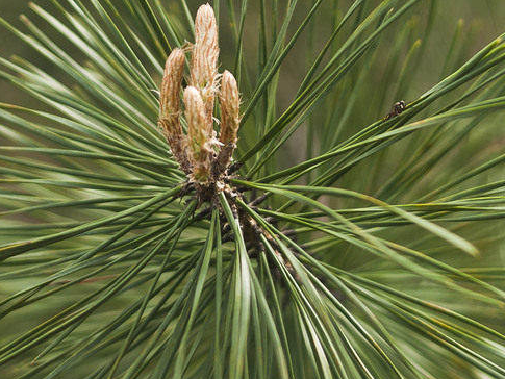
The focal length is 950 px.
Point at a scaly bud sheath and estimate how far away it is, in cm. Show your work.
Position in the image: (174, 107)
Edges: (171, 52), (179, 167)
Size in pixels = sqrt((179 - 171)^2 + (167 - 52)^2) = 115 px
Real size ≈ 2.0 cm
Distance from the camera = focal length * real size / size in pixels = 950 * 2.0 / 115 = 16.5 cm
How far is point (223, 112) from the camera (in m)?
0.163
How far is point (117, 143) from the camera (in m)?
0.173
